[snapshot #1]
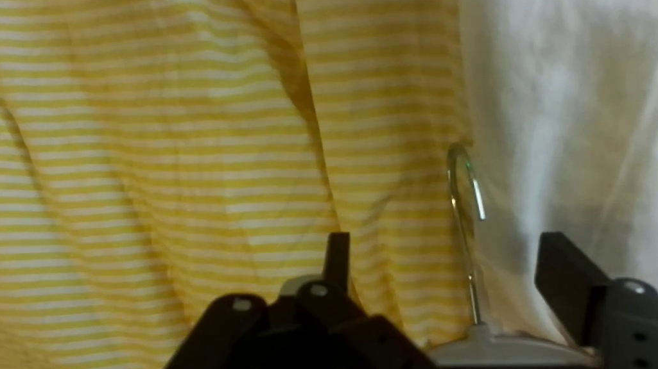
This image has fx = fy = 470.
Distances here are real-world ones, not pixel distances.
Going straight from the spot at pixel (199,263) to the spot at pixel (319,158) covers 8.5 cm.
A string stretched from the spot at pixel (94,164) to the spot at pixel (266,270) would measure 12.1 cm.
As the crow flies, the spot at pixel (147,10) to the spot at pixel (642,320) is 21.8 cm.
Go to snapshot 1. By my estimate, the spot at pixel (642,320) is 9.5 cm from the camera.
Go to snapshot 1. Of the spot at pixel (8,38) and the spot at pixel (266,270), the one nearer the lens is the spot at pixel (266,270).
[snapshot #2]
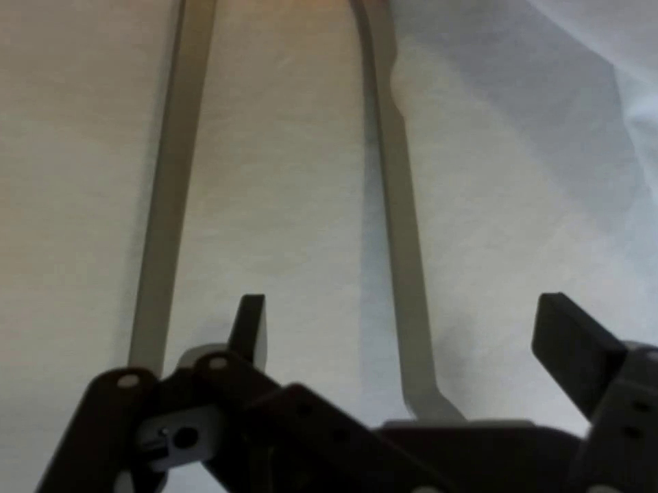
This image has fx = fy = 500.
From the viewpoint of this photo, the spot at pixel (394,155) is 17.3 cm away.
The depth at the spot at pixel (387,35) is 16.3 cm.
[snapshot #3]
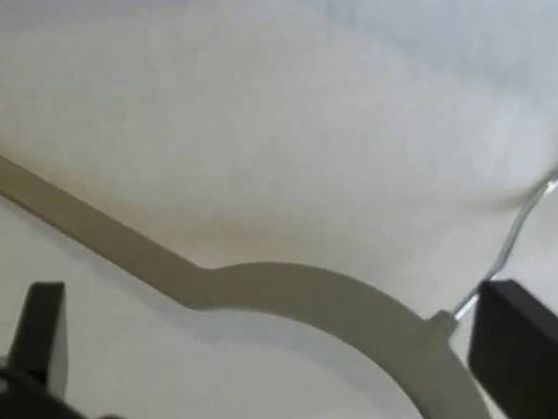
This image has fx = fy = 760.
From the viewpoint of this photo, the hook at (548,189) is 29.1 cm away.
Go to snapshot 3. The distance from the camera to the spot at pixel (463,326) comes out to 29.3 cm.
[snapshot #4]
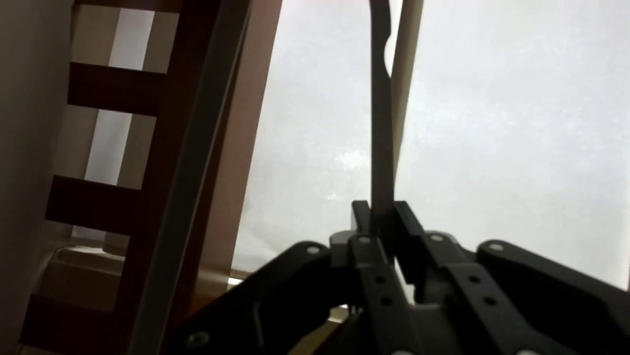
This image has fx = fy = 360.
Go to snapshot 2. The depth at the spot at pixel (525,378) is 20.1 cm.
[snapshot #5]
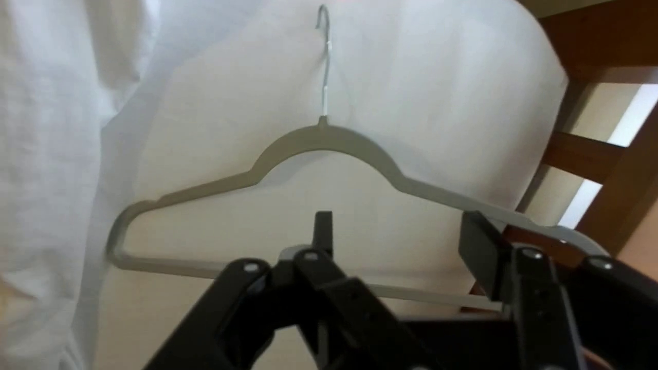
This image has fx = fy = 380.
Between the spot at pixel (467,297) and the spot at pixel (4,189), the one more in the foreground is the spot at pixel (4,189).
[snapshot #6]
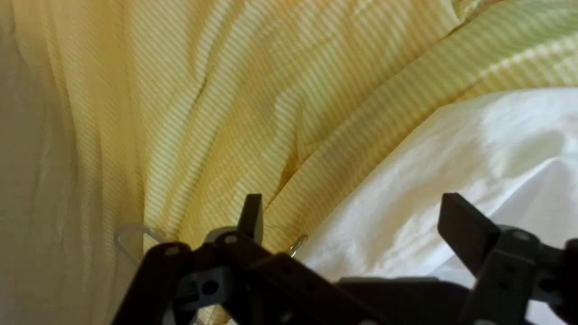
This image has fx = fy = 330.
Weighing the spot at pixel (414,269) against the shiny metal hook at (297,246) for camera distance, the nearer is the spot at pixel (414,269).
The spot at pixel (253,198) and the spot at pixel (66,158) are 63.4 cm apart.
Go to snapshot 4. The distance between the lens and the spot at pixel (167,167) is 29.3 cm.
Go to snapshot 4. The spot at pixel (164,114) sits 29.7 cm from the camera.
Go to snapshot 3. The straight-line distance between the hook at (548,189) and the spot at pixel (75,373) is 17.9 cm.
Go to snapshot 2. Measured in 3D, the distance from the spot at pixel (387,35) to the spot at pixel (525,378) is 13.9 cm.
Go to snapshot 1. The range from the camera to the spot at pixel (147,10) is 21.7 cm.
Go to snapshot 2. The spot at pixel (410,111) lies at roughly 17.0 cm from the camera.
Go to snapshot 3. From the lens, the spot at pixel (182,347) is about 26.6 cm away.
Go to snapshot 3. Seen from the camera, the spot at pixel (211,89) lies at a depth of 25.0 cm.
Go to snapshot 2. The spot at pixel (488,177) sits 17.8 cm from the camera.
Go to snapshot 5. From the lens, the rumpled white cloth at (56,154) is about 28.9 cm away.
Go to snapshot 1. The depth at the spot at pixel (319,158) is 21.6 cm.
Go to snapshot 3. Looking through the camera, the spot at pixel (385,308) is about 28.3 cm away.
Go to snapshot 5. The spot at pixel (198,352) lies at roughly 8.3 cm from the camera.
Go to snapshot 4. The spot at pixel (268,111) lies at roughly 36.0 cm from the camera.
